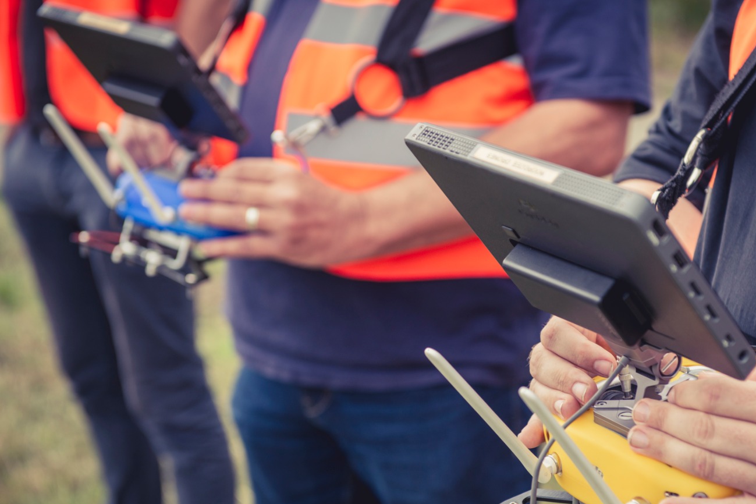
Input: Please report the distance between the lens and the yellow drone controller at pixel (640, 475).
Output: approx. 585 mm
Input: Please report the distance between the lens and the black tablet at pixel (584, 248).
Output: approx. 542 mm
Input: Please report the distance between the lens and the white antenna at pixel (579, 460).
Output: approx. 548 mm
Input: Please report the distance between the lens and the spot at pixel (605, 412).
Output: approx. 613 mm
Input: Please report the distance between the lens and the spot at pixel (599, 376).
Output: approx. 642 mm
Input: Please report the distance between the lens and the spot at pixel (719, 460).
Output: approx. 558 mm
